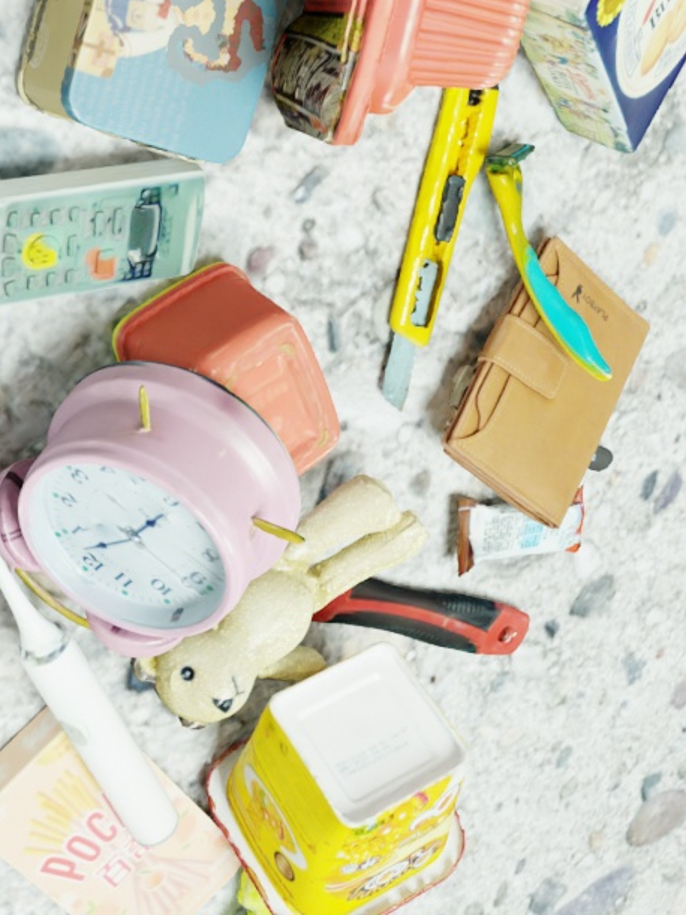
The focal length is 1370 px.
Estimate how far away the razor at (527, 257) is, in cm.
70.8
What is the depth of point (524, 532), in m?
0.781
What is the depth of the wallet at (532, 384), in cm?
75.3
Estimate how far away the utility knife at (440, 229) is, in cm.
70.5
